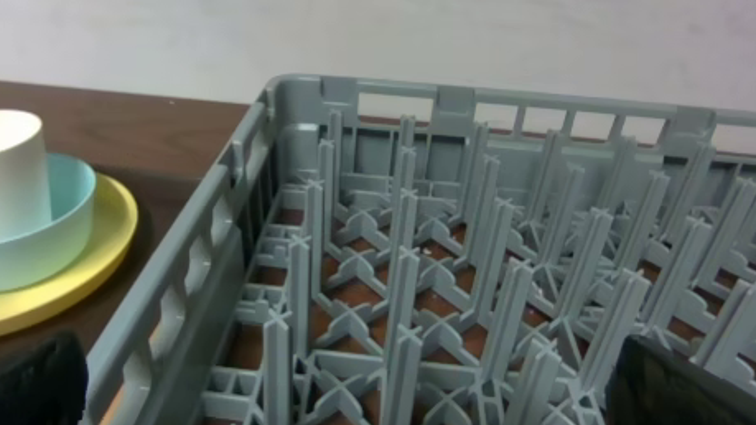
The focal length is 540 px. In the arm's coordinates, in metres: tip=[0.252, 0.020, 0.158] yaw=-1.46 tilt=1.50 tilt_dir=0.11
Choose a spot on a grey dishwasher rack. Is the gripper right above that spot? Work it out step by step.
Grey dishwasher rack: pixel (481, 300)
Where the gripper would land: below the picture
Error right in the picture ≈ 0.085 m
Error up in the picture ≈ 0.187 m
Picture right, in the arm's axes = (cos(yaw), sin(yaw)) = (cos(-1.46), sin(-1.46)) = (0.111, -0.994)
Picture up, in the arm's axes = (-sin(yaw), cos(yaw)) = (0.994, 0.111)
Move = error right × picture right + error up × picture up = 0.085 × (0.111, -0.994) + 0.187 × (0.994, 0.111) = (0.195, -0.064) m
Target = tip + move = (0.252, 0.020) + (0.195, -0.064) = (0.447, -0.044) m
Distance to move = √(0.195² + (-0.064)²) = 0.205 m
Lined up (within 0.02 m)? 0.205 ≥ 0.02, so no
